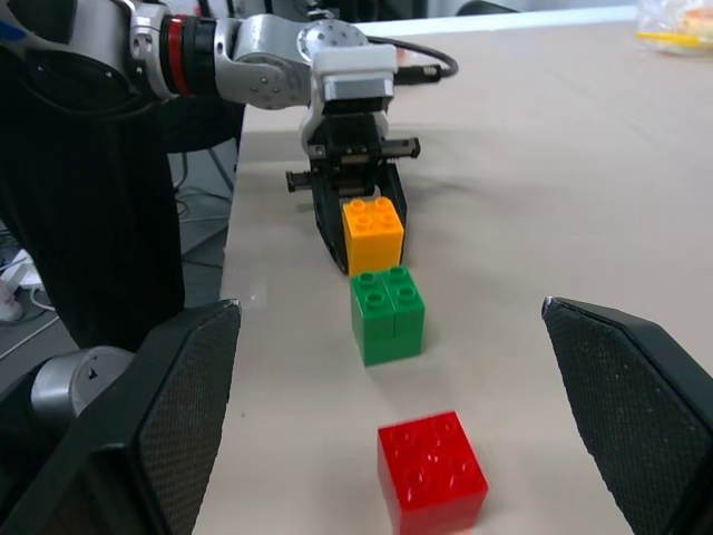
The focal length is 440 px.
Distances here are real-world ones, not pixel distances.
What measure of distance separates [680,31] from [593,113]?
27.1 centimetres

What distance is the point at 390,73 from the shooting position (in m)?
0.245

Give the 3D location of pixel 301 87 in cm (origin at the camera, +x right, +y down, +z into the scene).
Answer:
(-3.7, -13.1, 32.2)

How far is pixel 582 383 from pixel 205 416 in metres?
0.072

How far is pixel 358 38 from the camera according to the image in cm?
32.4

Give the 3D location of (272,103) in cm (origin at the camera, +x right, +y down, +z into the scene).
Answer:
(-6.0, -12.3, 33.4)

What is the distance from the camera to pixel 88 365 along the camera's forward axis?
0.378m

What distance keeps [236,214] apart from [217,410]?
26.5 centimetres

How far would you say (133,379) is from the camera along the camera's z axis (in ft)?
0.212

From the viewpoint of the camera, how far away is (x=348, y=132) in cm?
28.5

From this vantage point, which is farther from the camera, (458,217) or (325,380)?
(458,217)

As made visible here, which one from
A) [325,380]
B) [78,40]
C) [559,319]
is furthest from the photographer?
[78,40]

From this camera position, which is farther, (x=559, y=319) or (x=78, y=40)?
(x=78, y=40)

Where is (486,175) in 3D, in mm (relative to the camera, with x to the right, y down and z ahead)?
(109, -73, 357)

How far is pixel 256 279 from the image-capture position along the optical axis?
276 mm

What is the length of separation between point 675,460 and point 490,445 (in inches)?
5.37

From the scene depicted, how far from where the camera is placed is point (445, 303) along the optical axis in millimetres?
254

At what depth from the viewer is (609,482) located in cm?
7.8

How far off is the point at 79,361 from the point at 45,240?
392mm

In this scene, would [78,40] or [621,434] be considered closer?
[621,434]

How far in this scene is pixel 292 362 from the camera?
22.8 centimetres

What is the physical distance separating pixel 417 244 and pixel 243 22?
208 millimetres

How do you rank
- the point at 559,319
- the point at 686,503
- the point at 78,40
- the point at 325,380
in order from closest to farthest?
the point at 686,503 < the point at 559,319 < the point at 325,380 < the point at 78,40
